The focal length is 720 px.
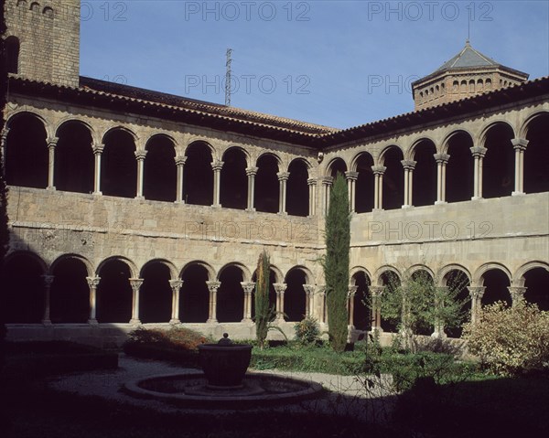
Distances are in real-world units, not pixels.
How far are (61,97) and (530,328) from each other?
44.5 feet

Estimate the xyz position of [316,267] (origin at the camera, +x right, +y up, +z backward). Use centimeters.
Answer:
(142, -166, -2448)

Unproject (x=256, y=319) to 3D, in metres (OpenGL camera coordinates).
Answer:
(-0.48, -2.69, -19.11)

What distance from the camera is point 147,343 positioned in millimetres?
18344

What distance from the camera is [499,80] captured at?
3000cm

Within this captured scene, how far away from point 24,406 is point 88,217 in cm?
1034

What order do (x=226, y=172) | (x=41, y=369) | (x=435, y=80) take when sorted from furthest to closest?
(x=435, y=80)
(x=226, y=172)
(x=41, y=369)

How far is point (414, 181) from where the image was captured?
2550 centimetres

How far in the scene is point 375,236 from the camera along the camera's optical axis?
22547mm

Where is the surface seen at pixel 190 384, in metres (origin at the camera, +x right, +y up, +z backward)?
(-1.54, -3.04, -13.14)

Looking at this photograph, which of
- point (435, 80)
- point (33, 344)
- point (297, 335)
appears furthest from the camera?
point (435, 80)

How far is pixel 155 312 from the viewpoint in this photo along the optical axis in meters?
24.8

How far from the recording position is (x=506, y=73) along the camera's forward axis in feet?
99.3

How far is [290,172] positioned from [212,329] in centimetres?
756

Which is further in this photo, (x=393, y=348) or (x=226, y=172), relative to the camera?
(x=226, y=172)

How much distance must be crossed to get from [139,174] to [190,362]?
717 cm

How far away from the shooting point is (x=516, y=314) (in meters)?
15.6

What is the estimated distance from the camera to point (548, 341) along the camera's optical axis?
1486cm

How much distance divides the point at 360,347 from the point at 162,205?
7157 millimetres

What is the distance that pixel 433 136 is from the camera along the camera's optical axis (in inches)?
831

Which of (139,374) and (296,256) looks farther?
(296,256)

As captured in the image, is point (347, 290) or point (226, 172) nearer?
point (347, 290)

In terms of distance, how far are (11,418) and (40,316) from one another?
1410 cm
